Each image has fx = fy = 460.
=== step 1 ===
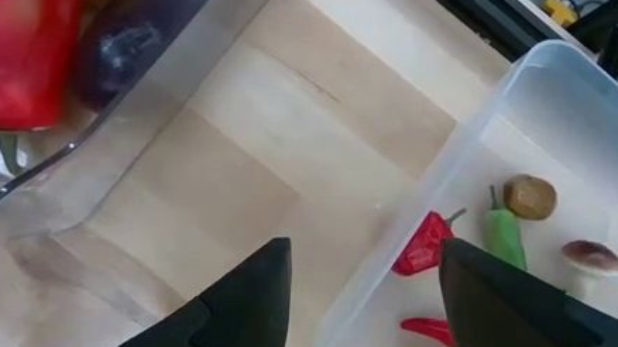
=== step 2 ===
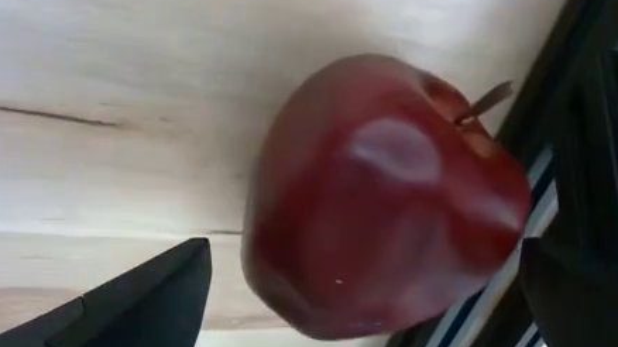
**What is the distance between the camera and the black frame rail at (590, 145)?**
12.9 centimetres.

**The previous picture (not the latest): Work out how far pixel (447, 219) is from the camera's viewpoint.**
23.0 centimetres.

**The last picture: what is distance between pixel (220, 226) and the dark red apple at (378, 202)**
7.7 centimetres.

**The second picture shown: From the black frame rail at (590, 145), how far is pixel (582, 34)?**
3.7 centimetres.

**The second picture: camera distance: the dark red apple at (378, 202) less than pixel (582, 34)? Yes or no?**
Yes.

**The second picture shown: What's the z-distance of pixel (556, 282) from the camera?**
9.4 centimetres.

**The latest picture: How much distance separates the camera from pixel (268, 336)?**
19.4 centimetres.

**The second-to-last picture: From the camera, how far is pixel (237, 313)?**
6.9 centimetres.

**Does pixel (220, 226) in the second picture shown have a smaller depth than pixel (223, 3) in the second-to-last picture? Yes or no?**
Yes.

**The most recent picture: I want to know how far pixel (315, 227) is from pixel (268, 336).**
11.4 centimetres.

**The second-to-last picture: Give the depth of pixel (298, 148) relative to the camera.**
24.1 centimetres.

